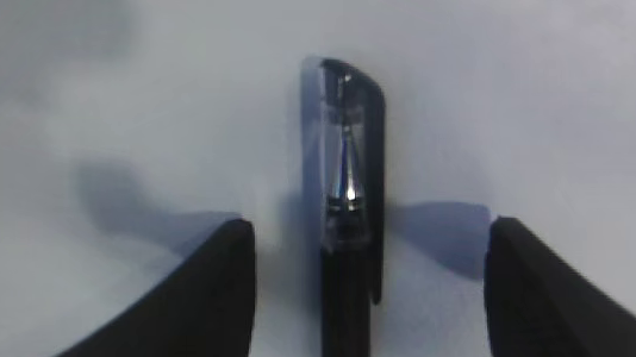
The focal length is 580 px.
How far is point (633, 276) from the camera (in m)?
0.124
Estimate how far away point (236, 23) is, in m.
0.108
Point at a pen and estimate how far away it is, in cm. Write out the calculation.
Pixel: (351, 96)
Opposite edges: (320, 235), (382, 235)
Apparent size = 382 - 320 = 62 px
Physical size ~ 1.2 cm
Distance from the camera = focal length * physical size / apparent size = 580 * 1.2 / 62 = 11.2 cm
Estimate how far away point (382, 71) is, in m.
0.111
